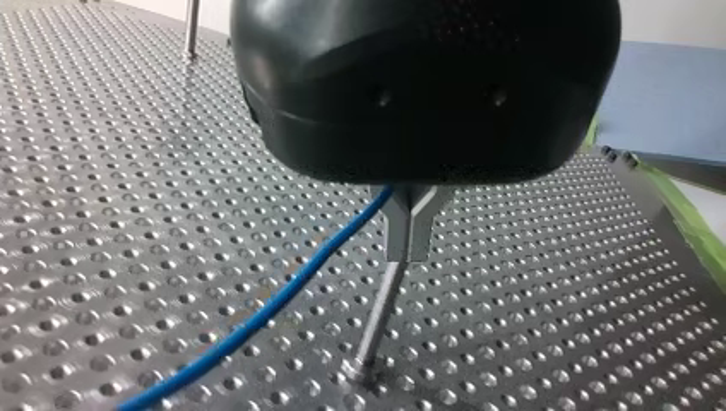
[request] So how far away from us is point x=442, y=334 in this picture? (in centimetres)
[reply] About 27.6 cm.
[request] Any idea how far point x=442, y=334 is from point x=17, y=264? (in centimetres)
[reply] About 20.8 cm.
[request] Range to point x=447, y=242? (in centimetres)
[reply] About 36.7 cm.
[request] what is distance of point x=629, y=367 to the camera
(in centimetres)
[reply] About 29.3 cm.
